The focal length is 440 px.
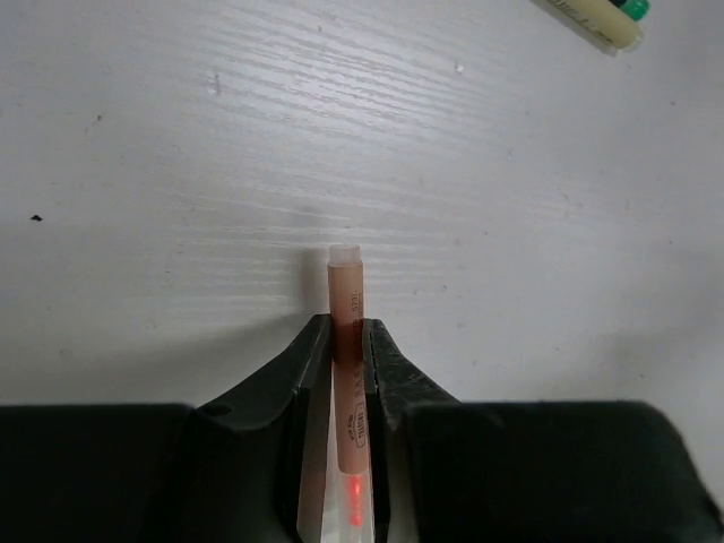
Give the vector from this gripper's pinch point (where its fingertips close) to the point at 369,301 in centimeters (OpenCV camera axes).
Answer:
(0.7, -0.7, 1.9)

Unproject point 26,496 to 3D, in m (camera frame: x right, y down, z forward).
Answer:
(-0.023, 0.015, 0.030)

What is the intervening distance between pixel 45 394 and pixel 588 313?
22.9cm

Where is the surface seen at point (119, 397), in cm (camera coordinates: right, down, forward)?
(-7.8, 3.8, 13.8)

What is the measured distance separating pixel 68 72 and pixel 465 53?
130 millimetres

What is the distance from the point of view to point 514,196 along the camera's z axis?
18.8 centimetres

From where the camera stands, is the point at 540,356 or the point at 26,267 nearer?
the point at 26,267

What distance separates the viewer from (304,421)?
81mm

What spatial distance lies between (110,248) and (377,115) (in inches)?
3.79

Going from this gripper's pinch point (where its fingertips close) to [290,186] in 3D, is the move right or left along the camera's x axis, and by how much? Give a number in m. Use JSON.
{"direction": "left", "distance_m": 0.019}

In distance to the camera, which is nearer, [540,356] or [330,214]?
[330,214]

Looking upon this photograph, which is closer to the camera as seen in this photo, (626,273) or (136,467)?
(136,467)

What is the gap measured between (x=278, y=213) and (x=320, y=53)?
53mm

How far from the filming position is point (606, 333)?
232 millimetres

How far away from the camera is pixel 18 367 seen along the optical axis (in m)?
0.125

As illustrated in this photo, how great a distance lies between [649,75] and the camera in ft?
0.681

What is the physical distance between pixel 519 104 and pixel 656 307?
14.9 cm

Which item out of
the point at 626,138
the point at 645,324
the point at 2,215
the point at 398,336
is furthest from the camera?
the point at 645,324

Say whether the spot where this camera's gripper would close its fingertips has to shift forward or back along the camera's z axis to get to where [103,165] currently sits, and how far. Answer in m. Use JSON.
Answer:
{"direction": "back", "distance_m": 0.025}

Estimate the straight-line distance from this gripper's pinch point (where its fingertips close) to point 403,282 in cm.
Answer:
3.5

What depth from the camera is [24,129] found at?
115 millimetres

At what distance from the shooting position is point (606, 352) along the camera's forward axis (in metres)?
0.235

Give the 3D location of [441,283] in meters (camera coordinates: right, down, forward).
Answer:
(0.031, 0.002, 0.181)

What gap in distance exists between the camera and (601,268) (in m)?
0.220

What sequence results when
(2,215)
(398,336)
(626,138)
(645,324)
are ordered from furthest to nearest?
(645,324) > (626,138) > (398,336) > (2,215)

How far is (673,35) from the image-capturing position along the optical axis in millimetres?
209

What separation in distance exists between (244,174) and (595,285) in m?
0.178
